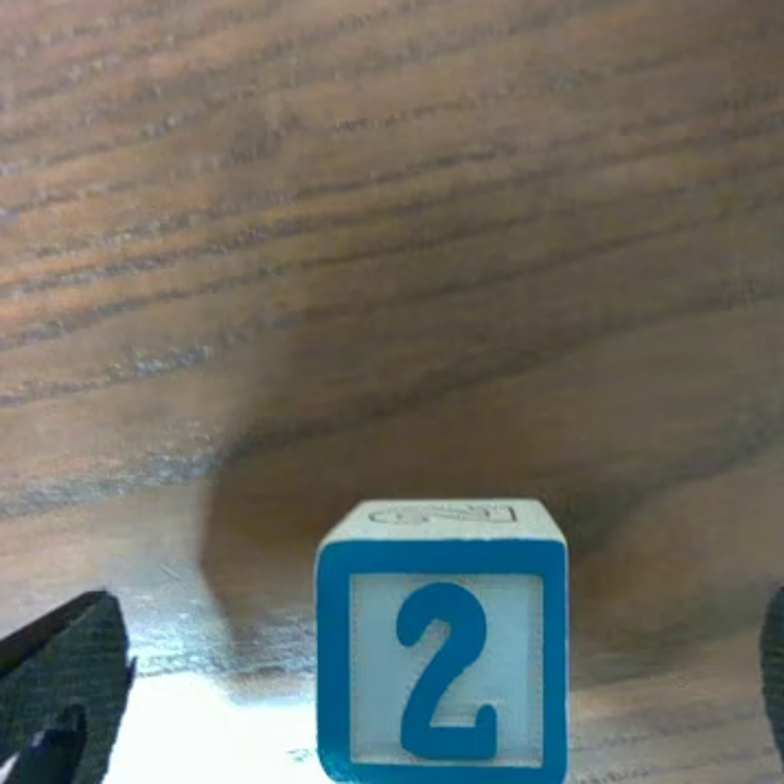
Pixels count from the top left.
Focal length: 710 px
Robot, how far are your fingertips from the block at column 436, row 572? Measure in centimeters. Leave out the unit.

2

